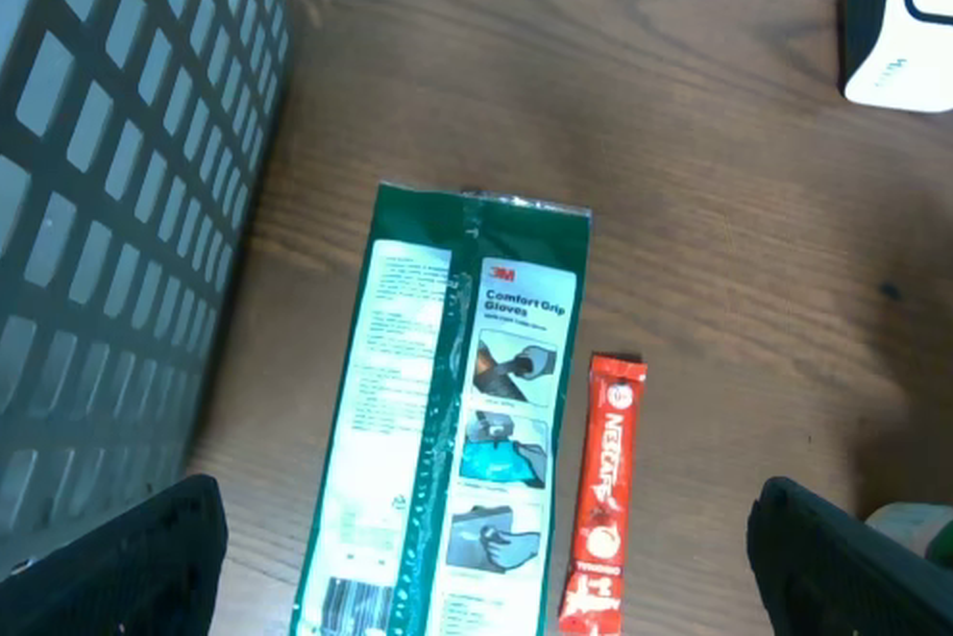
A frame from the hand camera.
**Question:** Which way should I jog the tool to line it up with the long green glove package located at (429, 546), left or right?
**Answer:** left

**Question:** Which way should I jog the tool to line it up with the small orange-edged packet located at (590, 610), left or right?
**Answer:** right

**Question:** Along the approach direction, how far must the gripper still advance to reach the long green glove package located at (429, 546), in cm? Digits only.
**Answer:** 17.4

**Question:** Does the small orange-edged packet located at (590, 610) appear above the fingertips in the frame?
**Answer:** Nope.

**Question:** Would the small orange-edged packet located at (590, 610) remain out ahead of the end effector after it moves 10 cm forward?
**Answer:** Yep.

